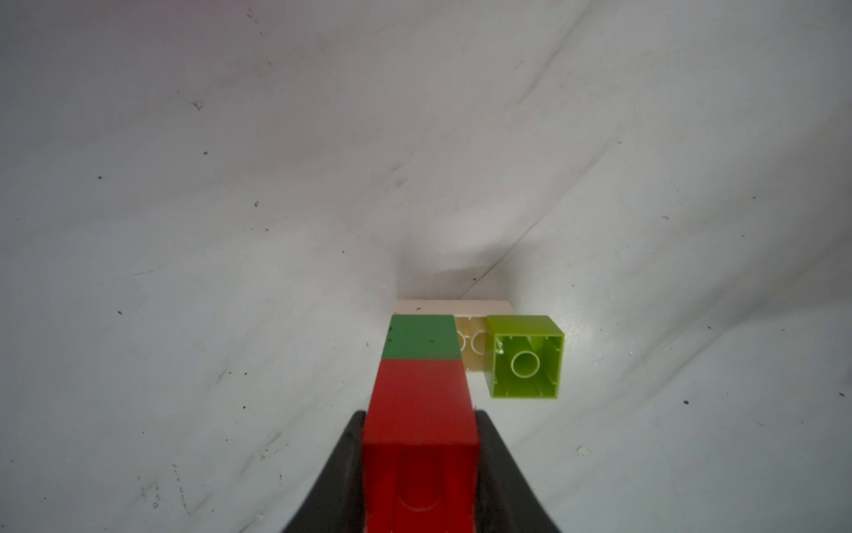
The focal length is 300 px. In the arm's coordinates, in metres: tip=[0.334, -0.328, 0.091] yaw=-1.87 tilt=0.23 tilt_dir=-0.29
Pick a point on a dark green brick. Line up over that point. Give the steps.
Dark green brick: at (422, 336)
Going straight down, the gripper lands at: (422, 429)
Error right in the image ≈ 0.000 m
Error up in the image ≈ 0.015 m
Image right, in the arm's axes = (cos(yaw), sin(yaw)) = (cos(-1.87), sin(-1.87)) = (-0.295, -0.956)
Image up, in the arm's axes = (-sin(yaw), cos(yaw)) = (0.956, -0.295)
Move = error right * image right + error up * image up = 0.000 * (-0.295, -0.956) + 0.015 * (0.956, -0.295) = (0.014, -0.004) m
New position = tip + move = (0.334, -0.328) + (0.014, -0.004) = (0.348, -0.332) m
Distance to move = sqrt(0.014^2 + (-0.004)^2) = 0.015 m
Lined up before moving (within 0.02 m)? 0.015 < 0.02, so yes
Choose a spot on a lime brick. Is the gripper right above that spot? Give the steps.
Lime brick: at (525, 355)
Going straight down, the gripper lands at: (422, 429)
Error right in the image ≈ 0.047 m
Error up in the image ≈ 0.001 m
Image right, in the arm's axes = (cos(yaw), sin(yaw)) = (cos(-1.87), sin(-1.87)) = (-0.295, -0.956)
Image up, in the arm's axes = (-sin(yaw), cos(yaw)) = (0.956, -0.295)
Move = error right * image right + error up * image up = 0.047 * (-0.295, -0.956) + 0.001 * (0.956, -0.295) = (-0.013, -0.045) m
New position = tip + move = (0.334, -0.328) + (-0.013, -0.045) = (0.321, -0.373) m
Distance to move = sqrt((-0.013)^2 + (-0.045)^2) = 0.047 m
Lined up (within 0.02 m)? 0.047 >= 0.02, so no
